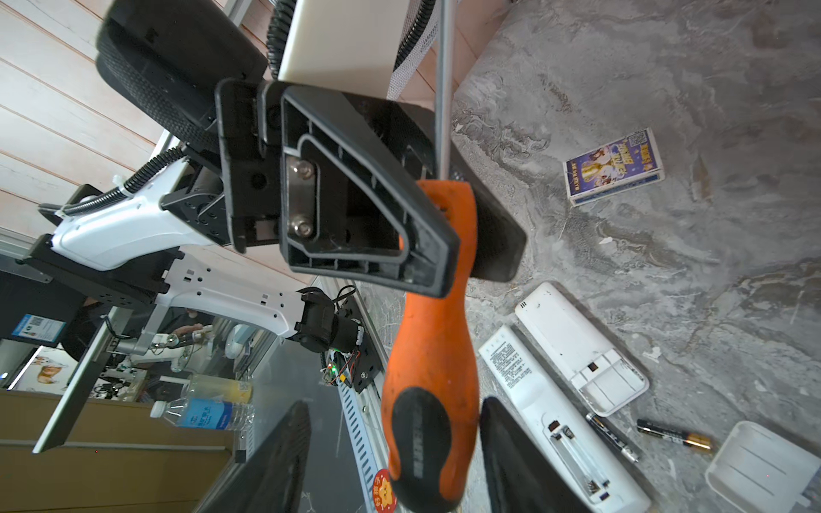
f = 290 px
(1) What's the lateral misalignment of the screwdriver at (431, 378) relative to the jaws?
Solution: For the screwdriver at (431, 378): 0.012 metres right.
